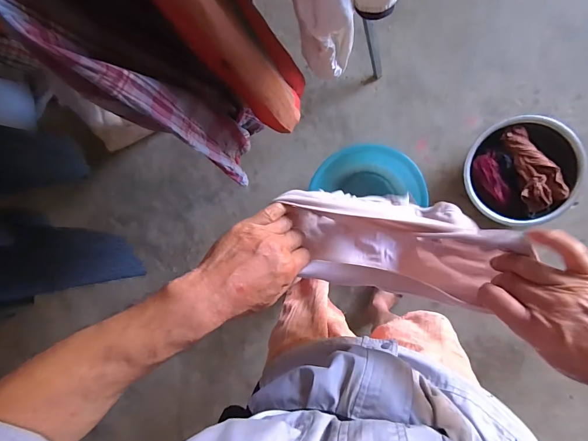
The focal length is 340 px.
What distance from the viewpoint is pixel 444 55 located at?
47.15 inches

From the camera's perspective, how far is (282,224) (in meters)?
0.363

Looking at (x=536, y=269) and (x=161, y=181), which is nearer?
(x=536, y=269)

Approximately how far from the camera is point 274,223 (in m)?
0.358

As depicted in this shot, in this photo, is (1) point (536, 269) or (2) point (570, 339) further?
(1) point (536, 269)

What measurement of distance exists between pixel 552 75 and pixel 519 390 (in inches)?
42.43

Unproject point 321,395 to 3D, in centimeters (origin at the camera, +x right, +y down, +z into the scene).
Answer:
(2.9, 18.9, 36.6)

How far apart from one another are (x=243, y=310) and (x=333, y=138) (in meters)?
1.071

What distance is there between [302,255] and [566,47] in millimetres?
1401

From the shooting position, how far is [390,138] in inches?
49.11

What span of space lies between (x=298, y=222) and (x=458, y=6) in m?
1.180

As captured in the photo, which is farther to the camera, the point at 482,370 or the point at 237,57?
the point at 482,370

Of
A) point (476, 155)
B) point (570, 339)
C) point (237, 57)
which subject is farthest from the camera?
point (476, 155)

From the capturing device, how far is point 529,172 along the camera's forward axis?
107.4cm

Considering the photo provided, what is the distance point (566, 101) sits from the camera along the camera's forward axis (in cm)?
116.2

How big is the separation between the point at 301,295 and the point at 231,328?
2.322 ft

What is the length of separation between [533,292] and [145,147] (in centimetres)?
144.7

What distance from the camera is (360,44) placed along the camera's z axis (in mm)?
1204

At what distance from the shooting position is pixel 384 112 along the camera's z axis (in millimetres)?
1242

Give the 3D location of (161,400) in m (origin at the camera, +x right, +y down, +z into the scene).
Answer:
(-0.567, 0.767, 1.448)

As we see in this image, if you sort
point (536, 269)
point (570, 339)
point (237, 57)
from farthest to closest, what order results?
point (237, 57), point (536, 269), point (570, 339)

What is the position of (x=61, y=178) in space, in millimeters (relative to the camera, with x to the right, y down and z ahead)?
(-796, -145, 1160)

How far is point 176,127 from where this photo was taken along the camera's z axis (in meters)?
0.417
